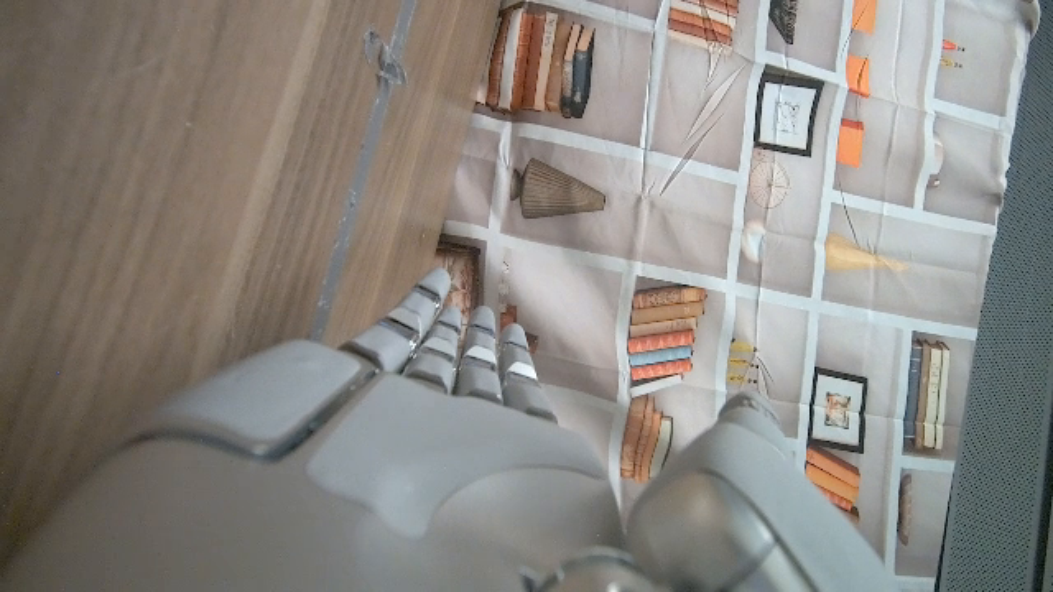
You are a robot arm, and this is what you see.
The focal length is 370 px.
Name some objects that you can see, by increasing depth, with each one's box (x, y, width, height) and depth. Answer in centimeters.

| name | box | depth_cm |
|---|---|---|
| gray tape strip | [309, 0, 107, 340] | 23.2 |
| bookshelf print fabric curtain | [444, 0, 589, 585] | 56.2 |

